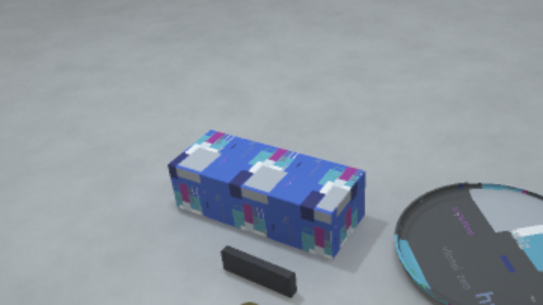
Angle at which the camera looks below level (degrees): 33
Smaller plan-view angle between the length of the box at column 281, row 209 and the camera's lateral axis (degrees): 32
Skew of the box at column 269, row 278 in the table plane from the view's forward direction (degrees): 53
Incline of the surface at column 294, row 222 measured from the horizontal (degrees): 90
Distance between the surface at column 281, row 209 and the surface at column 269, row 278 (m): 0.06
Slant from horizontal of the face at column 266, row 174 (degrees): 0
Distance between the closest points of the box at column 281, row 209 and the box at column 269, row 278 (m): 0.04
